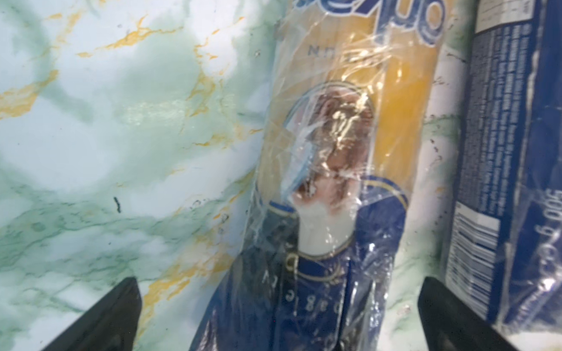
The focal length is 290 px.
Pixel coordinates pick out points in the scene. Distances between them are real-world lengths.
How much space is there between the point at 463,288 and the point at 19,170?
0.19 meters

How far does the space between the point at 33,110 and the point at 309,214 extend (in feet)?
0.40

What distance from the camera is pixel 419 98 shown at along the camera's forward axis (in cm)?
10.0

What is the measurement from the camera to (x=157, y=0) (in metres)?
0.11

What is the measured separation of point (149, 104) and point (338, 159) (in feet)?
0.27

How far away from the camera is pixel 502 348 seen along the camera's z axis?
2.85 inches

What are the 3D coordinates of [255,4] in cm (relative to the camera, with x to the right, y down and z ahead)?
(-1.1, -7.0, 11.4)

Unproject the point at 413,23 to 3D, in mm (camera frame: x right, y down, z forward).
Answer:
(45, -49, 92)

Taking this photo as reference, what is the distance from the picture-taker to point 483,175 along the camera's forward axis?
115 millimetres

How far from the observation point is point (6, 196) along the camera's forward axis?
0.406 feet

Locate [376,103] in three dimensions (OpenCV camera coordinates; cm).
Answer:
(3.3, -2.4, 9.7)

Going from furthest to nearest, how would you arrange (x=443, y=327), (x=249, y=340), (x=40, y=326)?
(x=40, y=326) → (x=249, y=340) → (x=443, y=327)

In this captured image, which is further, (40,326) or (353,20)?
(40,326)

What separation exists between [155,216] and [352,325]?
90 mm

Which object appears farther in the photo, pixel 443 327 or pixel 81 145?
pixel 81 145

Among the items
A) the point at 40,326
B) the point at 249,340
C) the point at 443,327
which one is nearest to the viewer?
the point at 443,327

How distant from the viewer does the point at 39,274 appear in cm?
13.3

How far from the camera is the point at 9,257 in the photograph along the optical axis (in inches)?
5.12

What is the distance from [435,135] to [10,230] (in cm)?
19.4

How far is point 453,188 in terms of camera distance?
140 millimetres

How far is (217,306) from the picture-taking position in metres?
0.12
